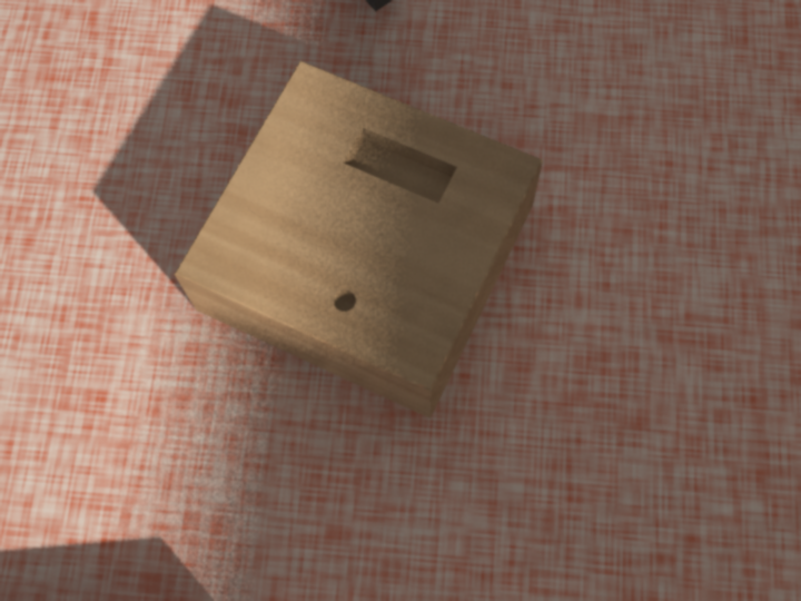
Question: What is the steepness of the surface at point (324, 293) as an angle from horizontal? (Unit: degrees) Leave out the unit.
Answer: 0

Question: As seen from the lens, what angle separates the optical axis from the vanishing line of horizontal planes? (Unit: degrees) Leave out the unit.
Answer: 70

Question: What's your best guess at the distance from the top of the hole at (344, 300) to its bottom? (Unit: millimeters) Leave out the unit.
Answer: 5

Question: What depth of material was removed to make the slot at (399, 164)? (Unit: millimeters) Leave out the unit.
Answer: 9

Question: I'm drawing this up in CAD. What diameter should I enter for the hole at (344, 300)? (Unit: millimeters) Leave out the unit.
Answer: 7

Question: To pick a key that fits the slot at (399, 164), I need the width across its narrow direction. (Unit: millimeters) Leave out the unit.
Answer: 14

